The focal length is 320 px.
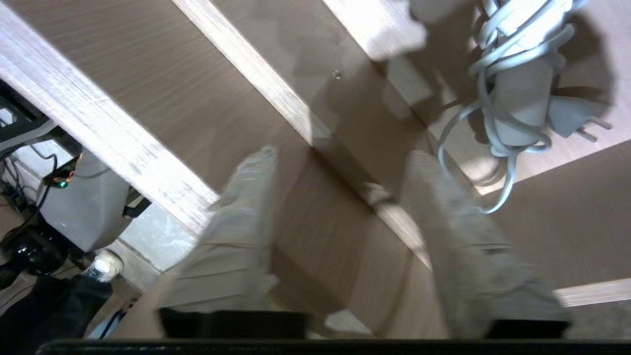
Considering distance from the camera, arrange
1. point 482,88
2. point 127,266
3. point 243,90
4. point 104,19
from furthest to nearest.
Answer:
point 127,266
point 482,88
point 243,90
point 104,19

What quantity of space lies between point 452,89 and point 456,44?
0.038 meters

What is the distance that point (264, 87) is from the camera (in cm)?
17.0

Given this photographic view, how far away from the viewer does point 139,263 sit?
118.2cm

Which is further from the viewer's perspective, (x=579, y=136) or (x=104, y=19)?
(x=579, y=136)

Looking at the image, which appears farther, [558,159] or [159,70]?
[558,159]

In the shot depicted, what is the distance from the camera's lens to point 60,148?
747 millimetres

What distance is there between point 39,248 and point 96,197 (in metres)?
0.726

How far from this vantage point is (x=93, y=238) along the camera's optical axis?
0.707 metres

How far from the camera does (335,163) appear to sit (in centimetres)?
19.2

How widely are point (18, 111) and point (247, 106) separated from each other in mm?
624

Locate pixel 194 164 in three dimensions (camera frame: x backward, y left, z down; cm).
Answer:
(-12.6, 4.9, -0.5)

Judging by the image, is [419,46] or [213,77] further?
[419,46]

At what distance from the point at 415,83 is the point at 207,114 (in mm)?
199

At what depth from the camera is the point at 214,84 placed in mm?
148

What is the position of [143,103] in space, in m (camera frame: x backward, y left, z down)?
(-0.119, 0.066, -0.028)

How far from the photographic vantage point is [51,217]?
0.687 meters

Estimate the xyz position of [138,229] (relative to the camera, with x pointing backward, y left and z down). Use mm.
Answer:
(-1085, 619, 180)

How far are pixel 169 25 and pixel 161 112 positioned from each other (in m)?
0.050

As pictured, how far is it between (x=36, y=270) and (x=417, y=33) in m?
1.412

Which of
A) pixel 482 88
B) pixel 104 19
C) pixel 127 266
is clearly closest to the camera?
pixel 104 19

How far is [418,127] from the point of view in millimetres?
280

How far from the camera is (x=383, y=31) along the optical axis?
0.258m
